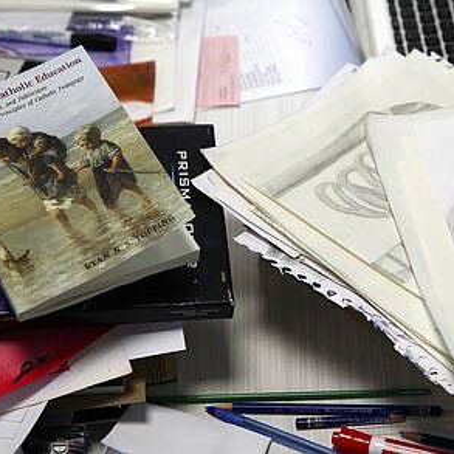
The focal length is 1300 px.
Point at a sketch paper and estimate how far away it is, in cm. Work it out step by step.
Location: (324, 157)
Endpoints: (333, 268), (368, 61)
Span in the image = √((368 − 333)² + (268 − 61)²) = 210 px
True span ≈ 15.7 cm
Distance = focal length × true span / span in the image = 1300 × 15.7 / 210 = 97.2 cm
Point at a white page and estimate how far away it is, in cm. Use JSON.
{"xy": [281, 27], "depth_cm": 119.8}
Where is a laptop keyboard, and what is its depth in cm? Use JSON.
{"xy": [440, 3], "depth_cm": 117.8}
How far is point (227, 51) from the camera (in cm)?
116.8
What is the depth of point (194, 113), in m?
1.109
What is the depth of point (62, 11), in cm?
115.1
